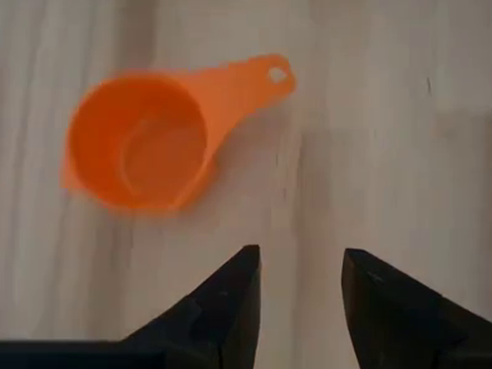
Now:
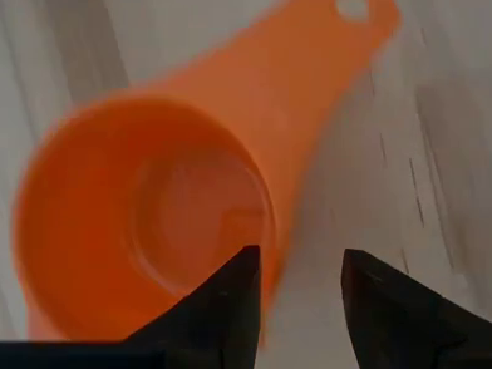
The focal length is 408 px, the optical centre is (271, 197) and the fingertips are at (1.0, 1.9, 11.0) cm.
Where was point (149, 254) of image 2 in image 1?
[129, 173]
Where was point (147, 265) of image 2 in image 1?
[126, 179]
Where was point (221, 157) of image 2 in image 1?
[188, 128]
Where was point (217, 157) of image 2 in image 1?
[186, 127]
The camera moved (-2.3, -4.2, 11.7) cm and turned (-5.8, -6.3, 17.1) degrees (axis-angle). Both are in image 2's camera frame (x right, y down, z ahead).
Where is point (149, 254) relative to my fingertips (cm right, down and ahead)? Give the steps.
Match in image 1: (129, 173)
Lens distortion: small
Without the rotation = (129, 173) rotated by (5.8, 6.3, -17.1) degrees = (170, 169)
Disparity in y = 169 - 254 = -85 px
Pixels from centre = 169 - 197 = -28 px
Depth = (focal length · move down - pixels from centre · move ahead) / disparity = (408 · (-4.2) - (-28) · 11.7) / (-85) = (-1713.6 - (-327.6)) / (-85) = -1386 / (-85) = 16.3 cm
Right of the camera = (x - centre x) · depth / focal length = (149 - 271) · 16.3 / 408 = -4.9 cm
Down from the camera = (y - centre y) · depth / focal length = (254 - 197) · 16.3 / 408 = 2.3 cm
From the fingertips = (right, down, depth) - fingertips = (-4.9, 2.3, 16.3) - (1.0, 1.9, 11.0) = (-5.9, 0.4, 5.3) cm
Is that point where the fingertips would close? no
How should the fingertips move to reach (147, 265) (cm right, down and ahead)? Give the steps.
Match in image 1: (126, 179)
Lens distortion: small
Without the rotation = (126, 179) rotated by (5.8, 6.3, -17.1) degrees = (169, 175)
Disparity in y = 175 - 265 = -90 px
Pixels from centre = 175 - 197 = -22 px
Depth = (focal length · move down - pixels from centre · move ahead) / disparity = (408 · (-4.2) - (-22) · 11.7) / (-90) = (-1713.6 - (-257.4)) / (-90) = -1456.2 / (-90) = 16.2 cm
Right of the camera = (x - centre x) · depth / focal length = (147 - 271) · 16.2 / 408 = -4.9 cm
Down from the camera = (y - centre y) · depth / focal length = (265 - 197) · 16.2 / 408 = 2.7 cm
From the fingertips = (right, down, depth) - fingertips = (-4.9, 2.7, 16.2) - (1.0, 1.9, 11.0) = (-5.9, 0.8, 5.2) cm
Is that point where the fingertips would close? no
